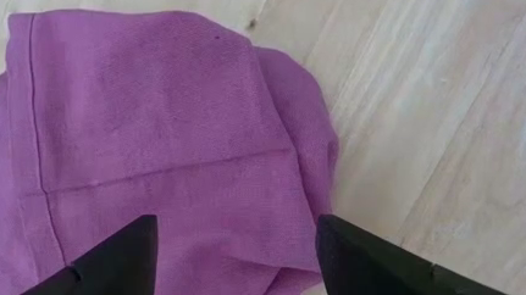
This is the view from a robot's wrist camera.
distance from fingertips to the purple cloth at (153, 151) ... 69 mm.
